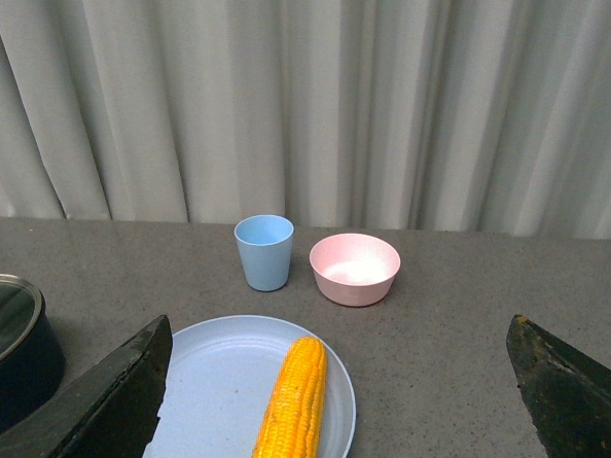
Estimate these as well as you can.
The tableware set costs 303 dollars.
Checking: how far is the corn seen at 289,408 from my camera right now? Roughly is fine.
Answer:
The depth is 339 mm.
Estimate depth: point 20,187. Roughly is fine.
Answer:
Its depth is about 708 mm.
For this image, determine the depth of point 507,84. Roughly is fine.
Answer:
It's 604 mm away.
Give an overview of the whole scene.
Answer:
A dark grey-brown tabletop holds a pale plate with an ear of corn on it, with a blue cup and a pink bowl behind. A dark round container sits at the left edge, and light grey curtains hang in the background. Two black gripper fingers reach in from the sides.
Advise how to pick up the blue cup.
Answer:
Grip its sides gently and keep it upright
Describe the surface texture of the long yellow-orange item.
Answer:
Bumpy, with rows of kernels
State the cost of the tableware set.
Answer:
303 dollars
